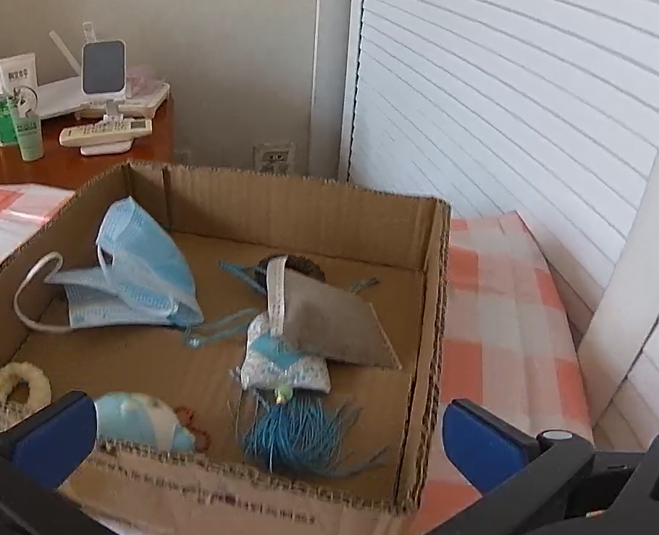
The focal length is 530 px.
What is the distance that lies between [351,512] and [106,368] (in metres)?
0.189

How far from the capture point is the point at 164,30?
0.886 meters

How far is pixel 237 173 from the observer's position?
394 millimetres

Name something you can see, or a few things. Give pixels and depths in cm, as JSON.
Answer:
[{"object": "grey pouch", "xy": [334, 318], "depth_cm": 31.0}]

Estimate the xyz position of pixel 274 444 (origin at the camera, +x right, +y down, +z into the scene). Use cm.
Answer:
(-2.6, 8.6, 25.2)

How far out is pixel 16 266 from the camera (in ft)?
0.963

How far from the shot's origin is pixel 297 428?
26.7cm

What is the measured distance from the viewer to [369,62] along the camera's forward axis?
88.8cm

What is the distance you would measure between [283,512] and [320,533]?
19mm

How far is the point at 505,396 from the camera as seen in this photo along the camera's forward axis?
0.324 meters

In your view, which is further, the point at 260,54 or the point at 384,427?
the point at 260,54

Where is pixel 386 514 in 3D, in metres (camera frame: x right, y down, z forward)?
(0.022, 0.086, 0.175)

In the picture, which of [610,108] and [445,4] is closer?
[610,108]

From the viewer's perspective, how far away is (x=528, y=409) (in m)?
0.315

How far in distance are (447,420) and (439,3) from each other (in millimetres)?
618

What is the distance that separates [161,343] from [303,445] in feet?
0.387

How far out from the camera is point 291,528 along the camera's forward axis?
193 mm

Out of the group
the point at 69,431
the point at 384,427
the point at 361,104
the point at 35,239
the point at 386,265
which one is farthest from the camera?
the point at 361,104
